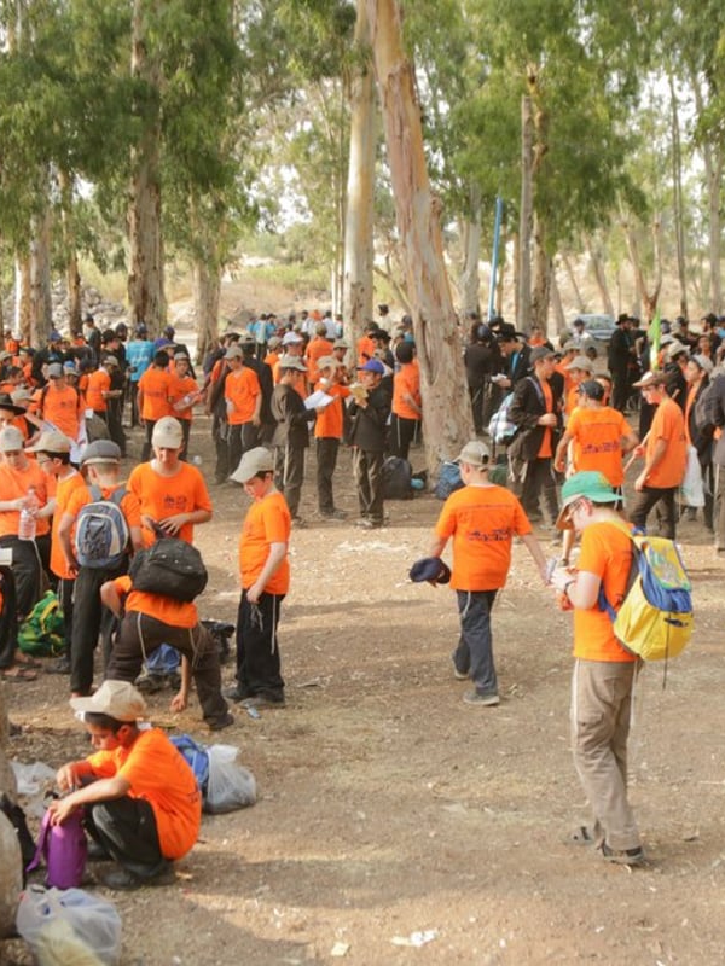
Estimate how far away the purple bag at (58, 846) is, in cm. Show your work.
Endpoints: (66, 818), (67, 889)
Real span ≈ 29.0 cm
Span in the image = sqrt((67 - 66)^2 + (889 - 818)^2) = 71 px
Focal length ≈ 1370 px
Depth = focal length * real span / span in the image = 1370 * 29.0 / 71 = 559.6 cm
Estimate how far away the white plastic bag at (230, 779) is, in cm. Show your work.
Endpoints: (226, 744), (226, 813)
Real span ≈ 33.8 cm
Span in the image = 813 - 744 = 69 px
Depth = focal length * real span / span in the image = 1370 * 33.8 / 69 = 671.1 cm
